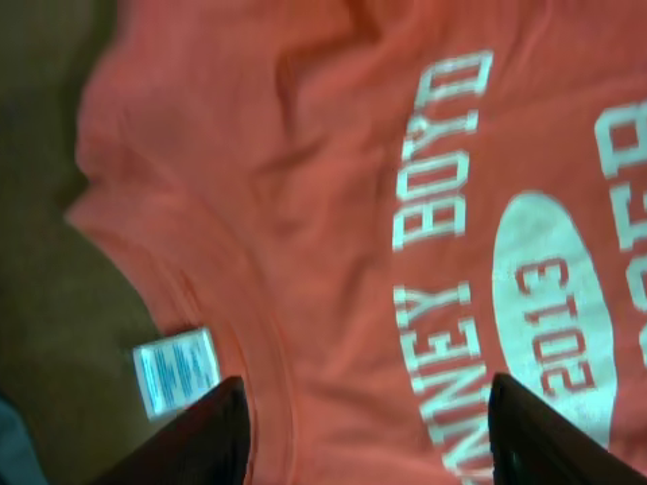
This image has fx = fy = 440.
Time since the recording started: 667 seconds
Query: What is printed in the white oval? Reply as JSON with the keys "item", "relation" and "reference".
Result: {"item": "number 2013", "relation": "in", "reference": "white oval"}
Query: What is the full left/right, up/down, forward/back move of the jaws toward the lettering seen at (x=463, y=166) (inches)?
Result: 1.9 inches to the right, 0.3 inches up, 6.1 inches forward.
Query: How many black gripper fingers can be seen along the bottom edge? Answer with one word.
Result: Two
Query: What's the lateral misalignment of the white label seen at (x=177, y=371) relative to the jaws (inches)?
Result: 4.0 inches to the left.
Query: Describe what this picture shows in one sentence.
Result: A slightly blurry close-up shows a wrinkled red garment with white printing lying on a dark surface, with a black gripper reaching in from below.
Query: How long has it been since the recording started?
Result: 667 seconds
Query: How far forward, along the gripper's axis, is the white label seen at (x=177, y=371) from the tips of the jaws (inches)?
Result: 4.2 inches.
